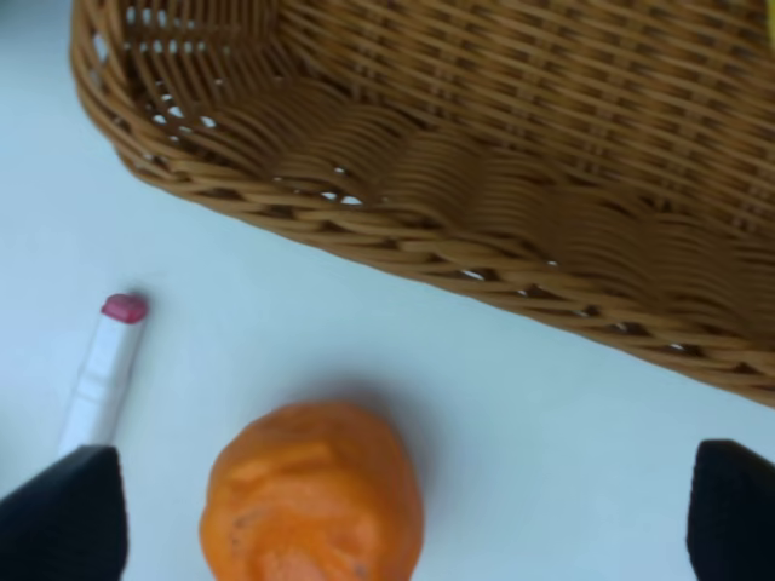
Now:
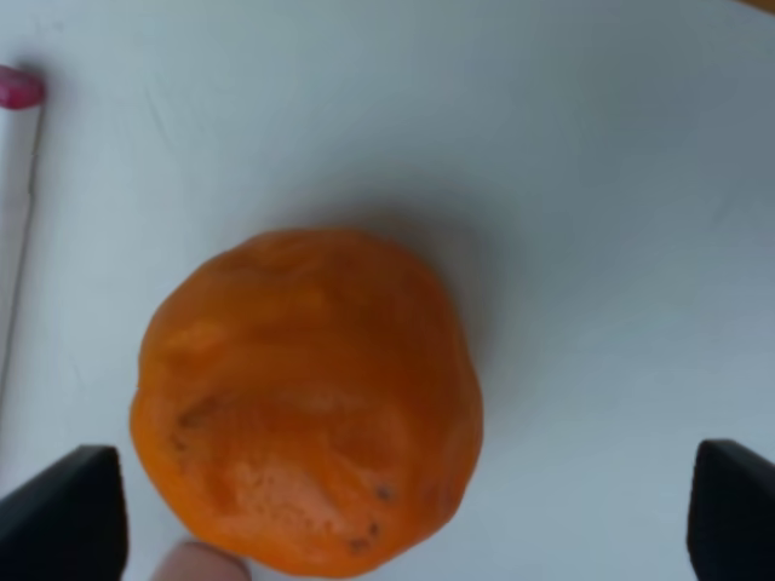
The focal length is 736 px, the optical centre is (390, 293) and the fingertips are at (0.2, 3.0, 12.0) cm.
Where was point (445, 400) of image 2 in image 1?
[399, 510]
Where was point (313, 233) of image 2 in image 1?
[317, 406]
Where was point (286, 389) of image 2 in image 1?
[301, 505]
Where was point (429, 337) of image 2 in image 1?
[390, 471]
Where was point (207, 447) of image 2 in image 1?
[251, 542]
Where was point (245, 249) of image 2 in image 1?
[275, 417]
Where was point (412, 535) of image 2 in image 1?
out of view
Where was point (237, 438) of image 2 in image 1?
[270, 536]
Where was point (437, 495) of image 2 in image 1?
[394, 574]
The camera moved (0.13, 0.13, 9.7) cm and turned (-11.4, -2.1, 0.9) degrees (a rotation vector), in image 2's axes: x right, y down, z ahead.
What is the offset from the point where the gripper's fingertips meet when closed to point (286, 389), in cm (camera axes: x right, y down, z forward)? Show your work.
Match in image 1: (301, 505)
Lens distortion: small
With the camera's turn undone = (301, 505) rotated by (11.4, 2.1, -0.9) degrees = (333, 354)
Shift in x = 333 - 286 = 47 px
Pixels from centre = 333 - 390 = -57 px
Depth = (focal length * move right - pixels from centre * move ahead) / shift = (736 * 0.13 - (-57) * 9.7) / 47 = (95.68 - (-552.9)) / 47 = 648.58 / 47 = 13.8 cm
Right of the camera = (x - centre x) * depth / focal length = (286 - 390) * 13.8 / 736 = -1.9 cm
Down from the camera = (y - centre y) * depth / focal length = (389 - 293) * 13.8 / 736 = 1.8 cm
From the fingertips = (right, down, depth) - fingertips = (-1.9, 1.8, 13.8) - (0.2, 3.0, 12.0) = (-2.1, -1.2, 1.8) cm
Is that point where the fingertips would close? no
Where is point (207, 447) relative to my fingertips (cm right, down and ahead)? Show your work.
Match in image 1: (251, 542)
Lens distortion: small
With the camera's turn undone = (251, 542) rotated by (11.4, 2.1, -0.9) degrees = (287, 388)
Shift in x = 287 - 207 = 80 px
Pixels from centre = 287 - 390 = -103 px
Depth = (focal length * move right - pixels from centre * move ahead) / shift = (736 * 0.13 - (-103) * 9.7) / 80 = (95.68 - (-999.1)) / 80 = 1094.78 / 80 = 13.7 cm
Right of the camera = (x - centre x) * depth / focal length = (207 - 390) * 13.7 / 736 = -3.4 cm
Down from the camera = (y - centre y) * depth / focal length = (447 - 293) * 13.7 / 736 = 2.9 cm
From the fingertips = (right, down, depth) - fingertips = (-3.4, 2.9, 13.7) - (0.2, 3.0, 12.0) = (-3.6, -0.1, 1.7) cm
Is that point where the fingertips would close? no
